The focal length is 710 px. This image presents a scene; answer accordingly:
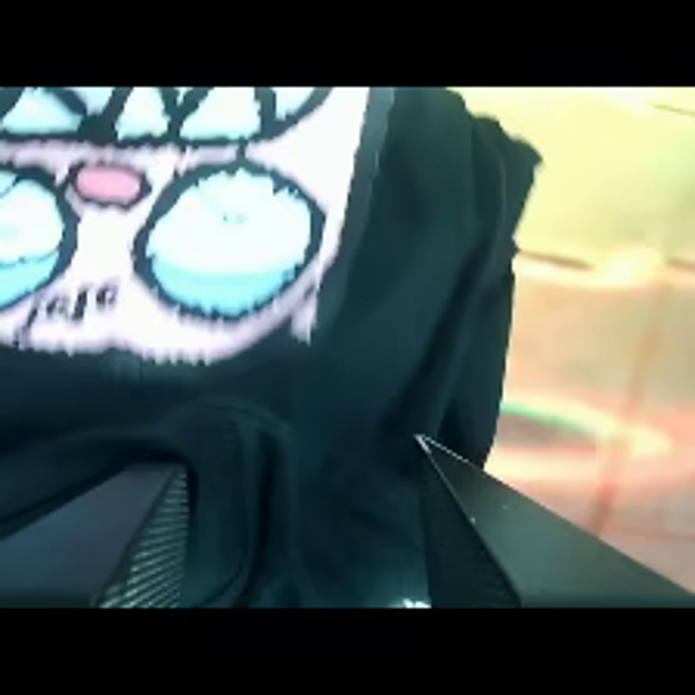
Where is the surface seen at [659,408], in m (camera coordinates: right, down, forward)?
(0.185, 0.013, 0.368)

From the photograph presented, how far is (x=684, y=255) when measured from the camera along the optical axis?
34.8 cm

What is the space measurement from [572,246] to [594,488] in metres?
0.128

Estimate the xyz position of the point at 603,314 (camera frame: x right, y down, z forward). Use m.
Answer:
(0.150, -0.034, 0.354)

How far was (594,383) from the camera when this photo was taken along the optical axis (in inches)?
14.26

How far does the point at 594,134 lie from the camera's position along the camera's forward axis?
1.090 feet

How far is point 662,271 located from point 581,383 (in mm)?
66

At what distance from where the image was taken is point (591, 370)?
1.183ft

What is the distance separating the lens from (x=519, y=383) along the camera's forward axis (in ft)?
1.174

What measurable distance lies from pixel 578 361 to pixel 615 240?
0.061 m

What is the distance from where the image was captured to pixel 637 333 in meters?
0.357

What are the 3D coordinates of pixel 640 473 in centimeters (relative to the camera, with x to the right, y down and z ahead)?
(17.9, 4.7, 37.6)

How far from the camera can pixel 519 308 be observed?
349 millimetres

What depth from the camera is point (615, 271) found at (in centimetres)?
34.8

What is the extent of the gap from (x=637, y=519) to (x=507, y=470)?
80 mm

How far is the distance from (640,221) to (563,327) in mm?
61

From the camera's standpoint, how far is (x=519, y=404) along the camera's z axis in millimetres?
361

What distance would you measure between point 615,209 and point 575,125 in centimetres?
4.4
